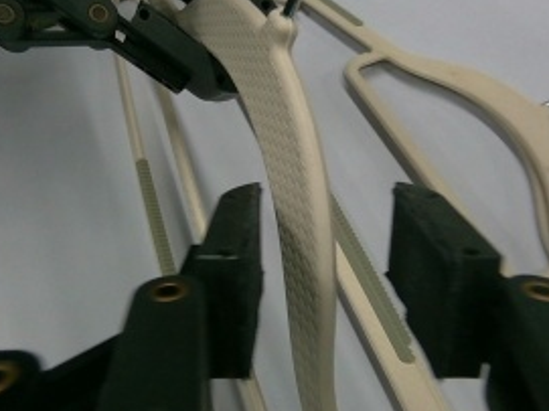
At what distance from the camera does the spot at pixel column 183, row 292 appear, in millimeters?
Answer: Along the camera's viewing axis, the spot at pixel column 183, row 292 is 70 millimeters out.
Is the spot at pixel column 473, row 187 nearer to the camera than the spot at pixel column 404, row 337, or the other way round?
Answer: Out of the spot at pixel column 404, row 337 and the spot at pixel column 473, row 187, closest to the camera is the spot at pixel column 404, row 337.
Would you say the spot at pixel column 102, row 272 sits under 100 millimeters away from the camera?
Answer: No.
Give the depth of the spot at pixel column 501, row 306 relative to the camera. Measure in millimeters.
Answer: Seen from the camera, the spot at pixel column 501, row 306 lies at a depth of 72 millimeters.
